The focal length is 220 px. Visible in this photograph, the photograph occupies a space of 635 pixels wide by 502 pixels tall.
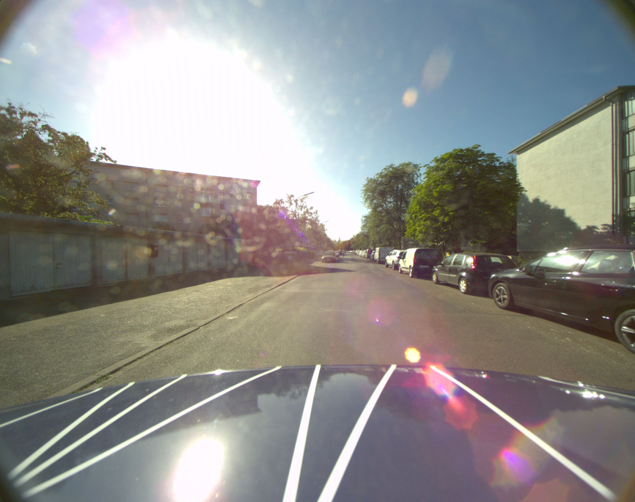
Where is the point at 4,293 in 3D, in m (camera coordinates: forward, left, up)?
(7.31, 10.29, -1.30)

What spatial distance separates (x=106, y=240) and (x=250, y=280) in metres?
6.98

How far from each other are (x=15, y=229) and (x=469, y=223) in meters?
24.9

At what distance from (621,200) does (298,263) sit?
26640 millimetres

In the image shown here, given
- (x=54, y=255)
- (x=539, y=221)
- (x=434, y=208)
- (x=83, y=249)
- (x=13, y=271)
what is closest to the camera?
(x=13, y=271)

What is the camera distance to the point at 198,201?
4207cm

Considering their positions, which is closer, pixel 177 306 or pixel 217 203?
pixel 177 306

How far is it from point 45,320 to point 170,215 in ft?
133

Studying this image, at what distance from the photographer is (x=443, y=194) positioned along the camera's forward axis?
1876 cm

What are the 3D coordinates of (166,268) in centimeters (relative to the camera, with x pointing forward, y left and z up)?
(1417, 967, -95)

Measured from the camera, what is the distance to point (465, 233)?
18563mm

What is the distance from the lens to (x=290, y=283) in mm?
12495

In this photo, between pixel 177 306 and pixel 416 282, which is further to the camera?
pixel 416 282

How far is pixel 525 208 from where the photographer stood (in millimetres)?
23250

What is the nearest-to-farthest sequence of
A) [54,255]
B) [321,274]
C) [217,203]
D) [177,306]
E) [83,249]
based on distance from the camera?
[177,306] < [54,255] < [83,249] < [321,274] < [217,203]

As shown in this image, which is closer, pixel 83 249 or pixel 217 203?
pixel 83 249

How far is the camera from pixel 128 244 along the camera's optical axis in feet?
38.4

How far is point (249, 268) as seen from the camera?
21.3 metres

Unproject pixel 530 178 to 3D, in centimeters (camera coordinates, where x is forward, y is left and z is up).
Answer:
(2259, -2144, 756)

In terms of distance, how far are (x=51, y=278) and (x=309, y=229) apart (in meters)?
50.2

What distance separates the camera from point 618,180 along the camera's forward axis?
1541cm

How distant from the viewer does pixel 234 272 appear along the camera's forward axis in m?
17.7

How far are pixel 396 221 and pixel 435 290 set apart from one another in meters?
39.7
